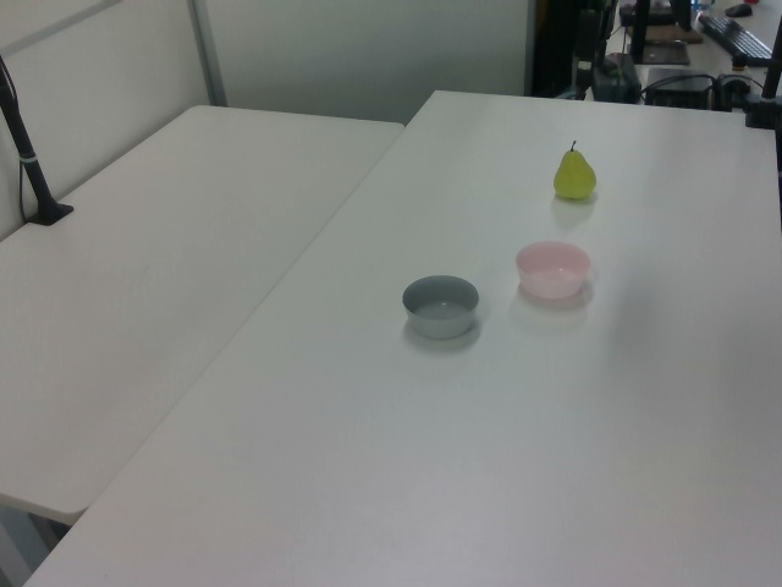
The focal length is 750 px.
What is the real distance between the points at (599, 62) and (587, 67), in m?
0.102
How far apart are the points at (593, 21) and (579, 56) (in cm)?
4.7
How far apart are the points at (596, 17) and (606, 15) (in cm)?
5.0
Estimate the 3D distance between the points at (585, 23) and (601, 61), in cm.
13.9
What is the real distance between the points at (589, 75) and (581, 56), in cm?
4.1
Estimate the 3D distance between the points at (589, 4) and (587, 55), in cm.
6.7
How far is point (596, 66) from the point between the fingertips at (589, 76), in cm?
4.3
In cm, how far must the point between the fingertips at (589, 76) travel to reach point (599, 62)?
4.4
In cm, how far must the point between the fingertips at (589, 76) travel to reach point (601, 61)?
4.5
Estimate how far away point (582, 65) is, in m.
1.005
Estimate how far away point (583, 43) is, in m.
1.004
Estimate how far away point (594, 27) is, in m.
0.961
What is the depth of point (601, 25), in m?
0.997
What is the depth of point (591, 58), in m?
0.978
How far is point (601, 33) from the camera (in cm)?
99.4
